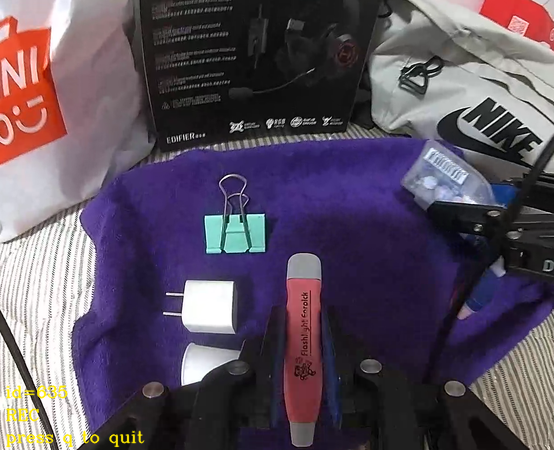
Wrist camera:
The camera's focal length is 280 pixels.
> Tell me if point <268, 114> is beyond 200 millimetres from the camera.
yes
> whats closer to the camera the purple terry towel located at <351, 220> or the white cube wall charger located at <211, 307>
the white cube wall charger
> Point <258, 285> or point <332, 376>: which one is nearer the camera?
point <332, 376>
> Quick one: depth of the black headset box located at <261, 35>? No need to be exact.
193 millimetres
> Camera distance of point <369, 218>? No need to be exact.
215 millimetres
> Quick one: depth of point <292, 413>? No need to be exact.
95 millimetres
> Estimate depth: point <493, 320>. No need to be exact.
161 millimetres
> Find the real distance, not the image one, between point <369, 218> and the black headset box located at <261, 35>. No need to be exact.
181 millimetres
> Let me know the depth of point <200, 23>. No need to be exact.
170 millimetres
